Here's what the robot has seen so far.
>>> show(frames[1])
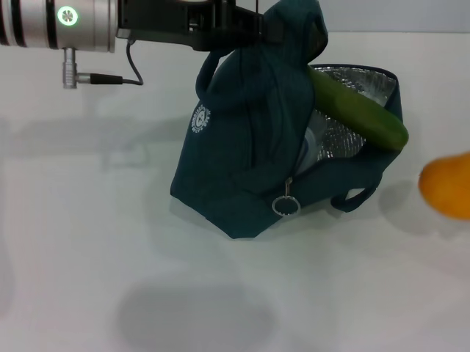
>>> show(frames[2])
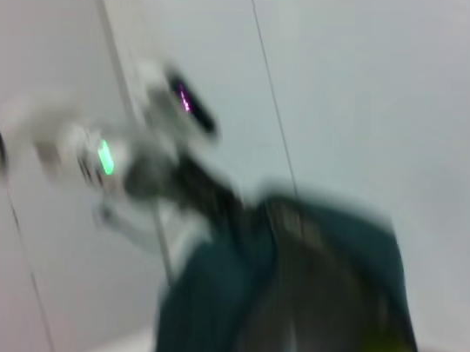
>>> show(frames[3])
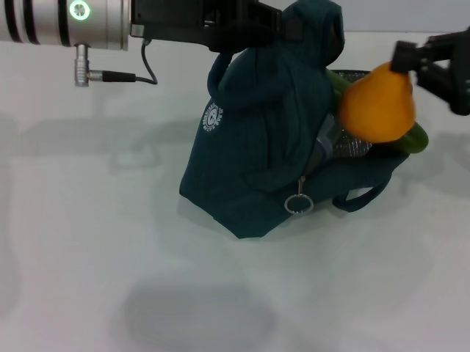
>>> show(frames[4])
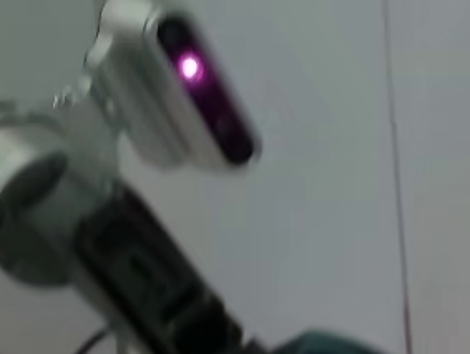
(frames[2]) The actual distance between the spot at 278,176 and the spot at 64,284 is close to 3.2 feet.
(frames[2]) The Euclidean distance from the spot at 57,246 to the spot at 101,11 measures 2.3 feet.
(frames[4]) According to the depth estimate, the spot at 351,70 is 2.5 feet from the camera.
